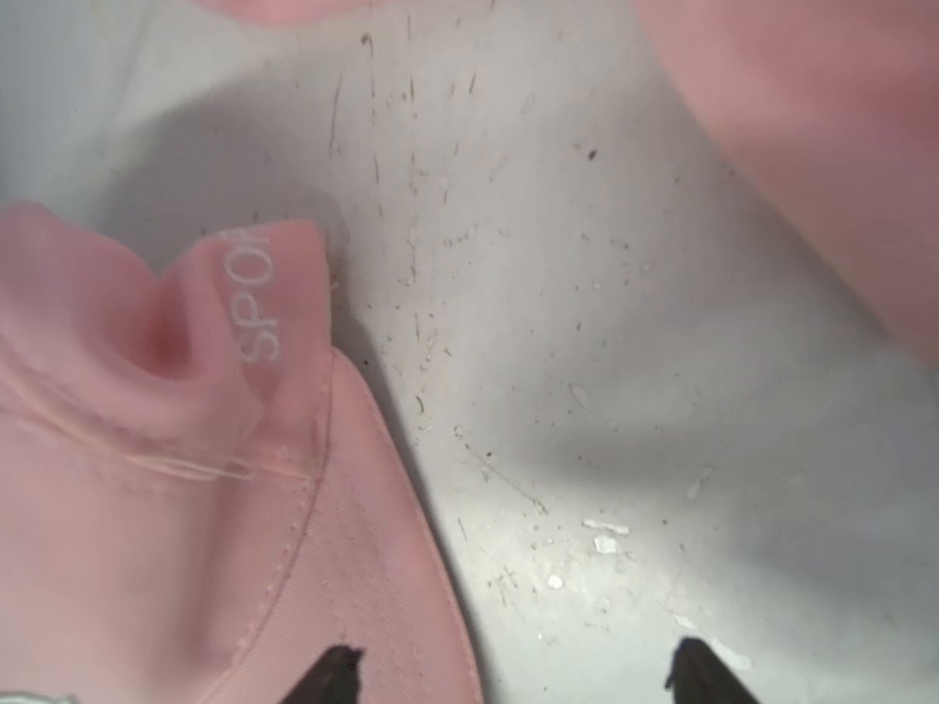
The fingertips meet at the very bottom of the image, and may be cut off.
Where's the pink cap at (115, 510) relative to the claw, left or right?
left
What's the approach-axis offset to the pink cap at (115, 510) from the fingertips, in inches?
0.6in
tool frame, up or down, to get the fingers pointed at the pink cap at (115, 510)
up
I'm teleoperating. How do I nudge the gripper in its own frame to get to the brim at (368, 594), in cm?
left 4.3cm, then down 2.9cm, then forward 4.4cm
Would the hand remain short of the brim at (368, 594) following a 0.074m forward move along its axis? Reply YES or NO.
NO
